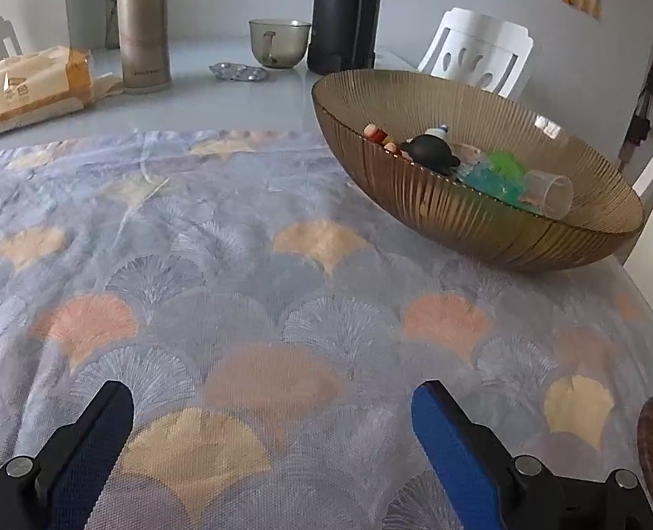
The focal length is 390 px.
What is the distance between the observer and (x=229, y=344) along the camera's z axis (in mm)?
170

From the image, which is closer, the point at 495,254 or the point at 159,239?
the point at 495,254

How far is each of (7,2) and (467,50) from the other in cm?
106.8

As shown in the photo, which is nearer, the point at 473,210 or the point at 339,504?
the point at 339,504

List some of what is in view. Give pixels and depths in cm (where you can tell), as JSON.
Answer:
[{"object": "leaf-patterned cloth", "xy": [203, 287], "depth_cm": 19.4}, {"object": "clear plastic cup", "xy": [551, 195]}, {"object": "ribbed amber glass bowl", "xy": [504, 212]}, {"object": "black rounded toy", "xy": [430, 151], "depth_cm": 29.5}]

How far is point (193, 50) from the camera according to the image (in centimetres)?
69.2

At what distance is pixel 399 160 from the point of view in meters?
0.176

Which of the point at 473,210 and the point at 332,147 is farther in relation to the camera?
the point at 332,147

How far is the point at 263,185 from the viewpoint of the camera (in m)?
0.277

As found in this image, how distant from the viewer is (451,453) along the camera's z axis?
0.292 feet

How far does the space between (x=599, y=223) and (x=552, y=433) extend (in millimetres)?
180

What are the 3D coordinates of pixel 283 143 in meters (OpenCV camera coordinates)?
(-0.037, -0.110, 0.337)

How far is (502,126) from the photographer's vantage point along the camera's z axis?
34.4cm

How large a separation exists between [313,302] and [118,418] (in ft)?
0.392

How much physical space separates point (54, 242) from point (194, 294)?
0.363ft

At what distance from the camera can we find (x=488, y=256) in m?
0.203

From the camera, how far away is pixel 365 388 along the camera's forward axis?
164mm

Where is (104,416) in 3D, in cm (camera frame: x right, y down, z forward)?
(-5.8, 4.1, 8.5)
